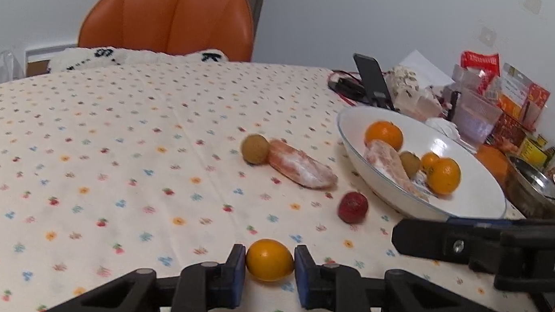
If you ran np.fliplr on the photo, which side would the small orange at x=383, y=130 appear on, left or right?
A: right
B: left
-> B
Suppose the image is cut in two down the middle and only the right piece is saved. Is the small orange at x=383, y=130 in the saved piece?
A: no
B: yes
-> B
